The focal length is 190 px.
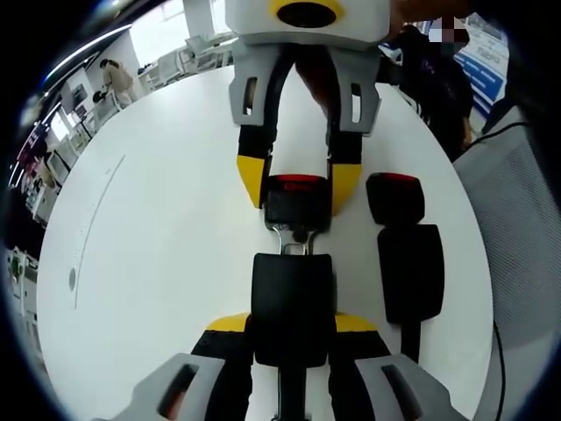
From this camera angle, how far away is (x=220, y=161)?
19.5 cm

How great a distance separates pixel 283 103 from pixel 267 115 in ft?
0.587

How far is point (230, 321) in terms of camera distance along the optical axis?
0.090 m

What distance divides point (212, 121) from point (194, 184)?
0.419 feet

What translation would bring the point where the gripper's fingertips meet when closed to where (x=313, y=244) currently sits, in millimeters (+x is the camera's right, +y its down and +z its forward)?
(16, -43, 35)

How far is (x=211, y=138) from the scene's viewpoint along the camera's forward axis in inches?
8.56

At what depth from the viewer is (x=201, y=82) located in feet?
1.150

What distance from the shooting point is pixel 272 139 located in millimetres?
127

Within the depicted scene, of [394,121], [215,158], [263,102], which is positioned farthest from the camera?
[394,121]

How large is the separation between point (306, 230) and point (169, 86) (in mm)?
664

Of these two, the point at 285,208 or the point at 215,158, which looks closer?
the point at 285,208

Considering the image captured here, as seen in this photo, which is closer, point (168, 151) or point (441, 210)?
point (441, 210)

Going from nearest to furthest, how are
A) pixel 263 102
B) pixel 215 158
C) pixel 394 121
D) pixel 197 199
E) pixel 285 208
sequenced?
1. pixel 263 102
2. pixel 285 208
3. pixel 197 199
4. pixel 215 158
5. pixel 394 121

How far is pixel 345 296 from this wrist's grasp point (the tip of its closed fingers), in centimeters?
4.3

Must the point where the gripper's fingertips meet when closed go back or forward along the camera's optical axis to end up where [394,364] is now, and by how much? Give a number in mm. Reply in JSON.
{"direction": "back", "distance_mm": 69}

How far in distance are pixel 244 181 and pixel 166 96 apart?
18.92 inches

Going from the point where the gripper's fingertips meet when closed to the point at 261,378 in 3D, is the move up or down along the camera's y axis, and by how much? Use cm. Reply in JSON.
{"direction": "down", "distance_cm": 5.7}

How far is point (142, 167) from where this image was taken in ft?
0.675

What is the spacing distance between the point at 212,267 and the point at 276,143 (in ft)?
0.501

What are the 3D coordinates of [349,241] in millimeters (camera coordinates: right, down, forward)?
(50, 14, 151)

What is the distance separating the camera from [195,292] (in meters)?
0.135

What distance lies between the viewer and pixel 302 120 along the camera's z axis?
0.226 m

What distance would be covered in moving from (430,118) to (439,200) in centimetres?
74.6

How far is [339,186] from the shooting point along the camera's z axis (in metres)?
0.135

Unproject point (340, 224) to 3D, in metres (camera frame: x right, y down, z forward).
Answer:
(0.045, -0.001, 0.158)

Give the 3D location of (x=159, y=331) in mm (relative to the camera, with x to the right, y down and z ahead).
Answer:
(-115, 94, 117)

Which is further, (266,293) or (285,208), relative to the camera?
(285,208)
